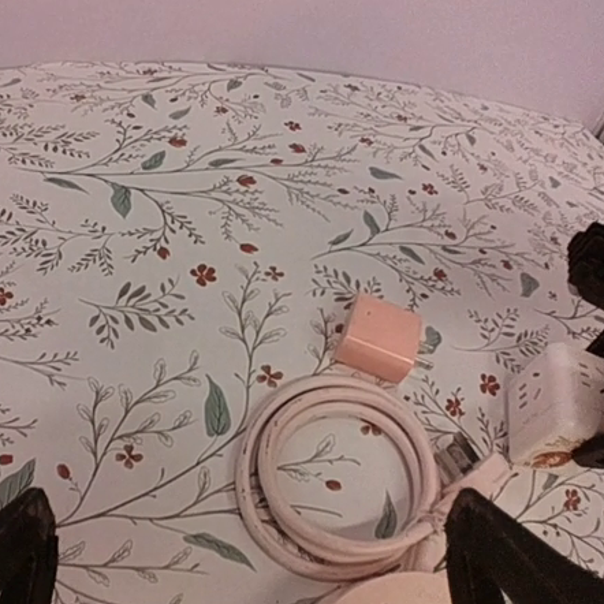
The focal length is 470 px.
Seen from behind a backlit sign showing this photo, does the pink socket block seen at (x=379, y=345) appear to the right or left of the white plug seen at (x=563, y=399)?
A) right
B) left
A
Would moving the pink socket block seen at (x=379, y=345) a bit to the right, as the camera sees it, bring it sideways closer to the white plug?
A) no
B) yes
B
